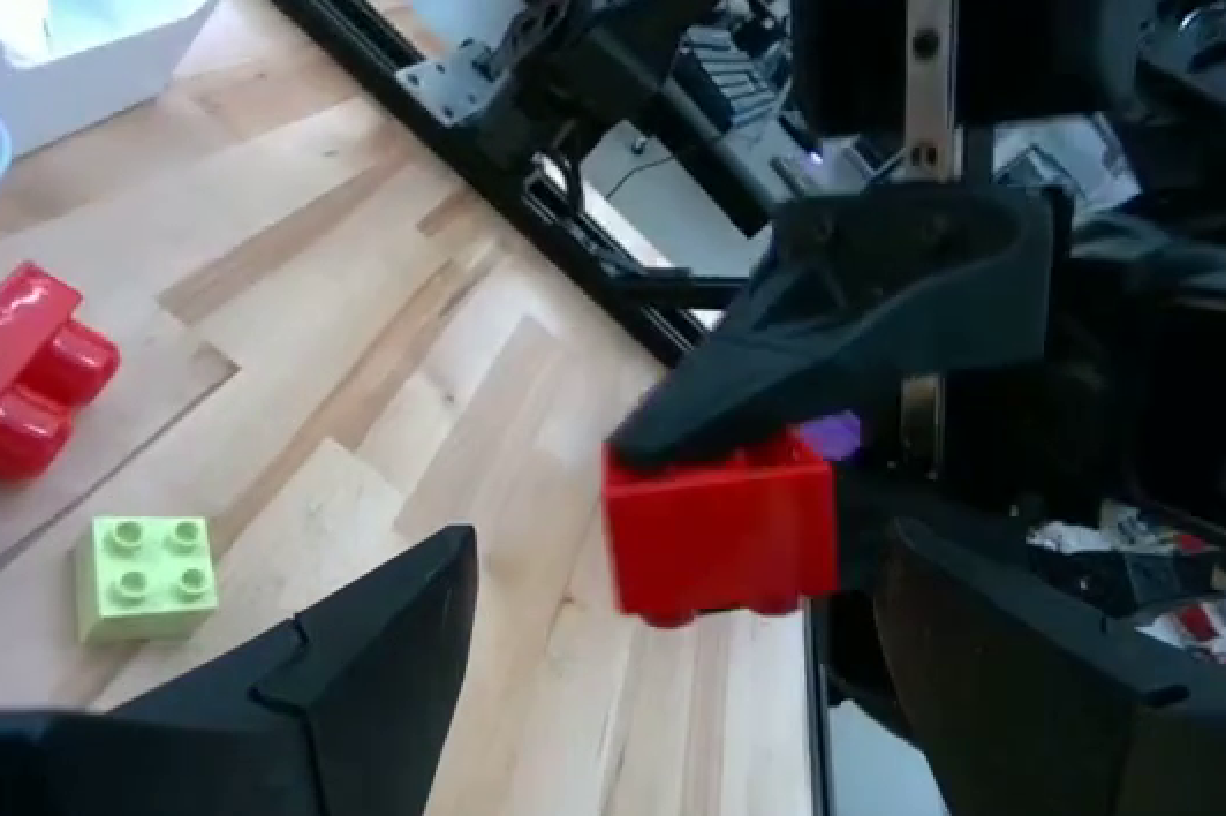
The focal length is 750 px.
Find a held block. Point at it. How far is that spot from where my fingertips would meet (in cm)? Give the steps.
Where the fingertips would meet: pixel (676, 552), depth ≈ 11.0 cm
Held block: pixel (722, 529), depth ≈ 10.7 cm
Forward = object depth - fingertip depth = 10.7 - 11.0 = -0.3 cm
Right of the fingertips ≈ 0.6 cm
Down from the fingertips ≈ -0.4 cm
Distance = √(forward² + right² + down²) = √((-0.3)² + 0.6² + (-0.4)²) = 0.8 cm
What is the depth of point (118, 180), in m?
0.319
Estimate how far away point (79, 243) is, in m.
0.288
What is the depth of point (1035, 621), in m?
0.073
